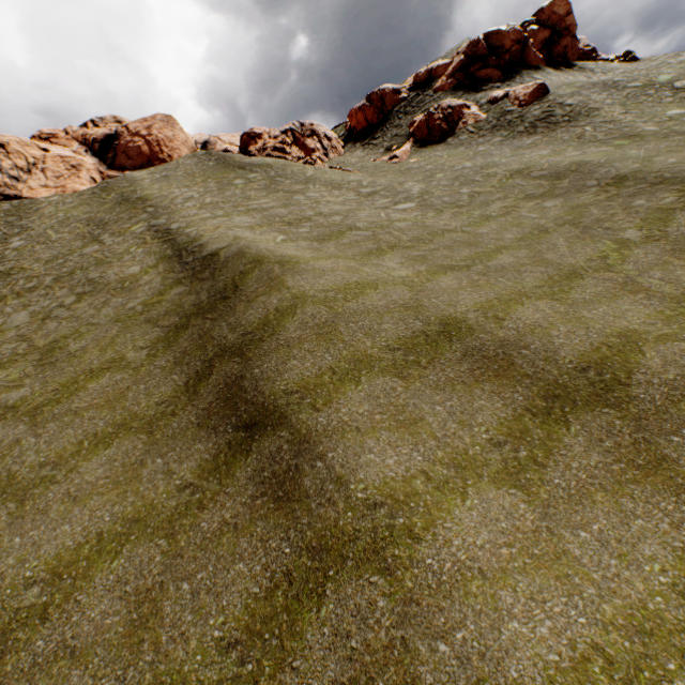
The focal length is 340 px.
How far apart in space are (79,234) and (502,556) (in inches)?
1067

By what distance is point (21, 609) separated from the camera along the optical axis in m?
6.28

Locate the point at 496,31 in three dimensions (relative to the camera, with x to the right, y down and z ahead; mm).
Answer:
(16564, -33532, 36938)

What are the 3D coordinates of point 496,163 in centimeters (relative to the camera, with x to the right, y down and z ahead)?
(1106, -1291, 2467)

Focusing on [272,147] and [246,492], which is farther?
[272,147]

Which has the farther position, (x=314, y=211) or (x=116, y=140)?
(x=116, y=140)

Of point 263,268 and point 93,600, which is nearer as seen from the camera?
point 93,600

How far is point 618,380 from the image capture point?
7.85 meters

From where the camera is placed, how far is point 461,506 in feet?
20.1

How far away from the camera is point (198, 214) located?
68.7 ft

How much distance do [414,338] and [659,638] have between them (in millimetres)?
6956

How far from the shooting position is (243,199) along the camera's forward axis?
2342 cm

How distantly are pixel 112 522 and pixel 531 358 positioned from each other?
1041 centimetres

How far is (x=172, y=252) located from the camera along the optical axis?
17078 millimetres

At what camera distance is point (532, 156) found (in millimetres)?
23844

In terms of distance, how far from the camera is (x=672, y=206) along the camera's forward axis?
1424cm

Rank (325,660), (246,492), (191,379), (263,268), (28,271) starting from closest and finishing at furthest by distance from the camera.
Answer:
(325,660), (246,492), (191,379), (263,268), (28,271)

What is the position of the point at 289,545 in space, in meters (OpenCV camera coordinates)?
(-0.93, 3.56, 6.02)

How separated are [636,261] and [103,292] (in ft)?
71.0

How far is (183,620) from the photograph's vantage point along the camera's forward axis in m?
5.65

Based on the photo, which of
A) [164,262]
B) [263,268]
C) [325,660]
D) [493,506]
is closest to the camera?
[325,660]

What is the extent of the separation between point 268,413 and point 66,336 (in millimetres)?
10738

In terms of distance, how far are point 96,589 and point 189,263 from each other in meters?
12.6
